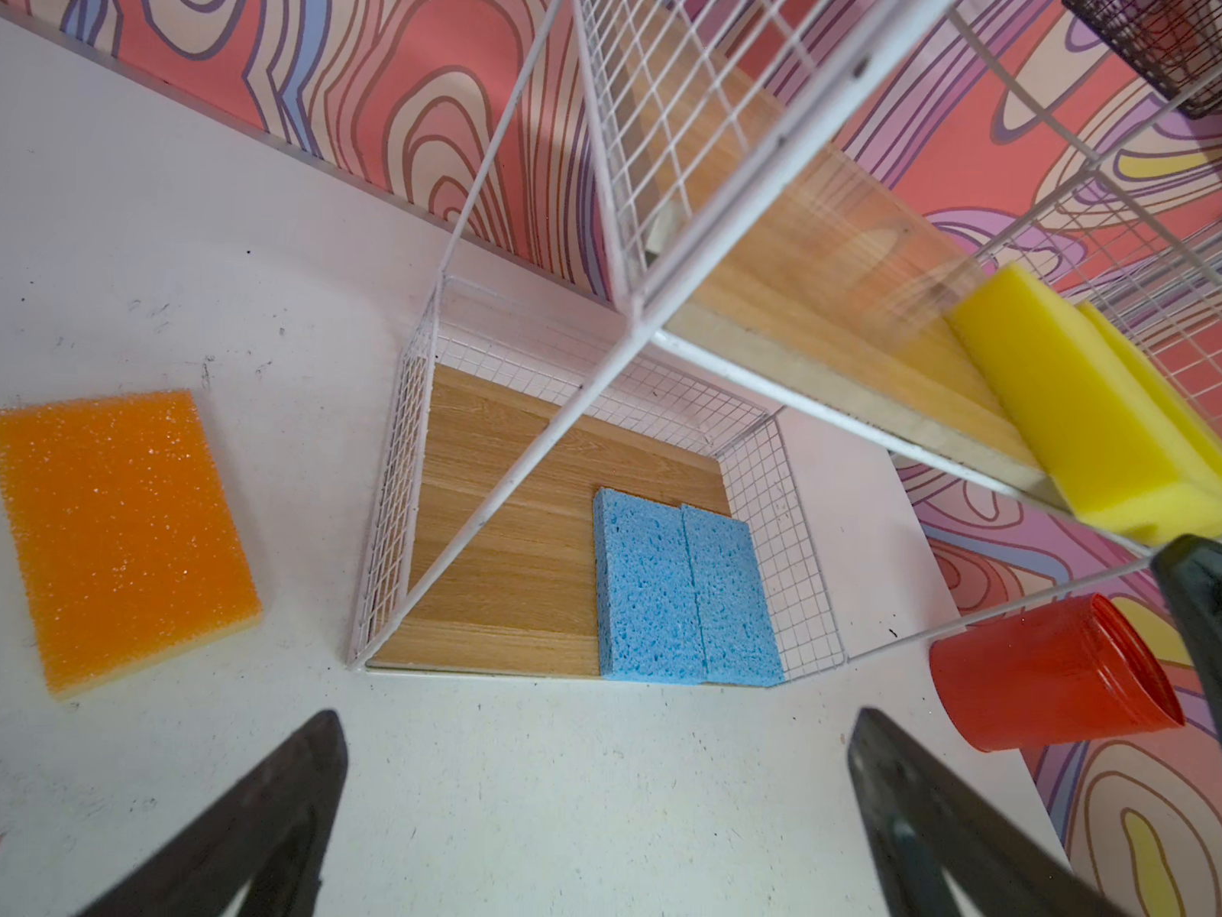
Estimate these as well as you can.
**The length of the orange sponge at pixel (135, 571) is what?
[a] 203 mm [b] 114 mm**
[b]

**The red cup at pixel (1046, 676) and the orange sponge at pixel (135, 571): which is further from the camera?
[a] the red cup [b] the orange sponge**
[a]

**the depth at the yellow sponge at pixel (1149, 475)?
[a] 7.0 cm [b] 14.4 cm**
[b]

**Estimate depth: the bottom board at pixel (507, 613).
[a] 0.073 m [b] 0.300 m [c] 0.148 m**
[b]

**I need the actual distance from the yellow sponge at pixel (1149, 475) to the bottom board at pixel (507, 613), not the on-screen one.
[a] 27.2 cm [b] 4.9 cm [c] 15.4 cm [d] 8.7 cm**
[a]

